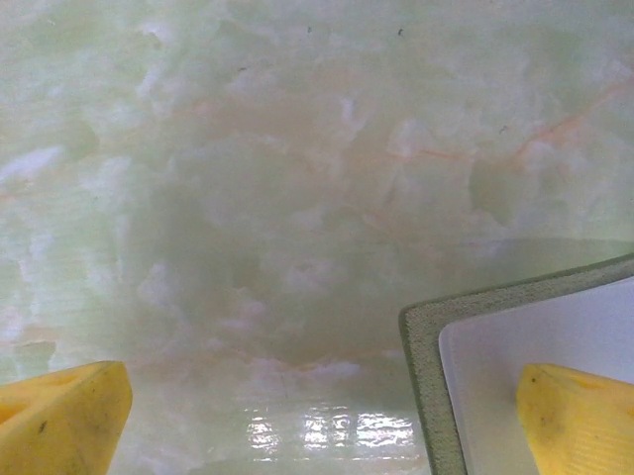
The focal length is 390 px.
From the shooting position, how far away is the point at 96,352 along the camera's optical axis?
0.13 metres

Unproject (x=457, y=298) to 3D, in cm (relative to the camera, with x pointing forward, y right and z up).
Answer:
(11.9, 4.3, -1.9)

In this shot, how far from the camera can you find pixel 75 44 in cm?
13.0

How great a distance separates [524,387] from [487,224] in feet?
0.16

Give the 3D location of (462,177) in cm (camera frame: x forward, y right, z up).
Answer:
(11.9, 4.4, 1.8)

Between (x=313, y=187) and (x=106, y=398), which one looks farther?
(x=313, y=187)

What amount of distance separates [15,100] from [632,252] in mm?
205

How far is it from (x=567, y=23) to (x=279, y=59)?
0.09 meters

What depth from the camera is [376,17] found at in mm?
121

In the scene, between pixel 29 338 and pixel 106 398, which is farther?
pixel 29 338

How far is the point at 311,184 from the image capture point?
123 millimetres

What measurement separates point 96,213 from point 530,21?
0.15m

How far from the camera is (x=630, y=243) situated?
114 mm

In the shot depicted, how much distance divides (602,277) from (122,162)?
0.15 meters

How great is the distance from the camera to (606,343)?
112 mm

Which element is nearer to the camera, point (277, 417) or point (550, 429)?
point (550, 429)

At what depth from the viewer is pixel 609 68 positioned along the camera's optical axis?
0.377 ft

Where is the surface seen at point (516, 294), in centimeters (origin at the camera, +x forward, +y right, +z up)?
(11.6, 6.0, -1.7)

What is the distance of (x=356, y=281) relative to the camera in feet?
0.40

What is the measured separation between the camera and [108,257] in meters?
0.13

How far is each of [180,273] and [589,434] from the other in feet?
0.37
